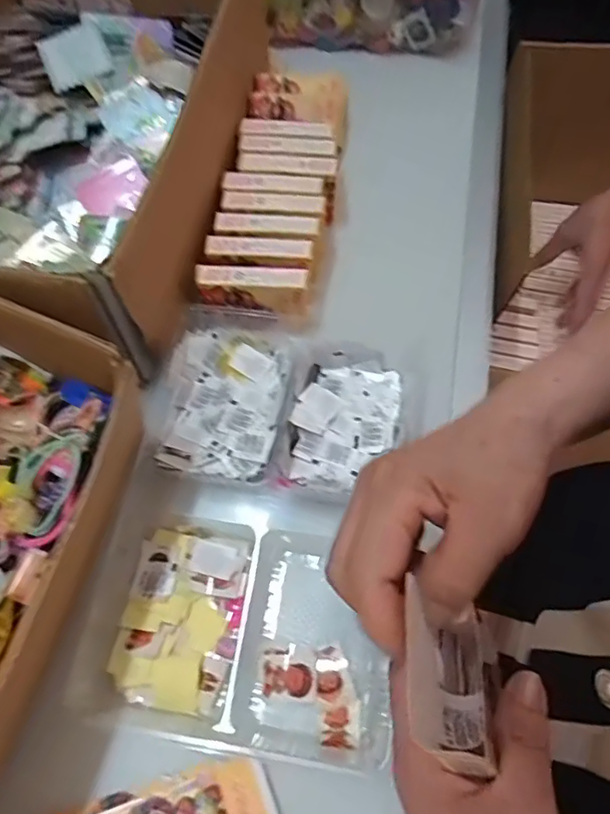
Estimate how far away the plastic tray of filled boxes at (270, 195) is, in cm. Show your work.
Endpoints: (301, 73), (257, 311)
Physical size ≈ 23.5 cm
Size in the image = √((301 - 257)² + (311 - 73)²) = 242 px
Focal length ≈ 560 px
Distance = focal length · physical size / size in the image = 560 · 23.5 / 242 = 54.4 cm
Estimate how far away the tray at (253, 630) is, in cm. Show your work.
Endpoints: (106, 664), (387, 664)
Physical size ≈ 20.3 cm
Size in the image = 387 - 106 = 281 px
Distance = focal length · physical size / size in the image = 560 · 20.3 / 281 = 40.5 cm
